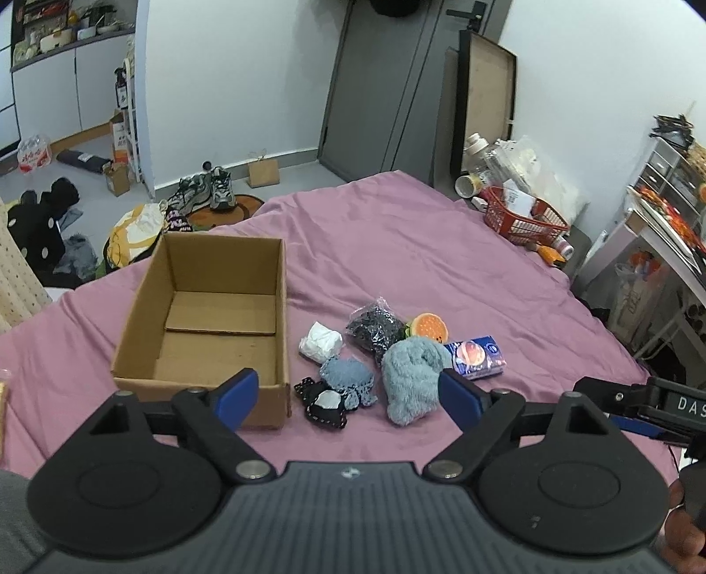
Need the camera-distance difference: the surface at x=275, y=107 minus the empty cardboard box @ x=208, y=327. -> 91.2 cm behind.
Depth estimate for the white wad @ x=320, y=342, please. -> Its depth is about 35.0 cm.
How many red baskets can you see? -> There is one red basket.
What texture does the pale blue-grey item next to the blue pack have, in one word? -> Fluffy
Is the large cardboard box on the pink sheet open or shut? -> The large cardboard box is open.
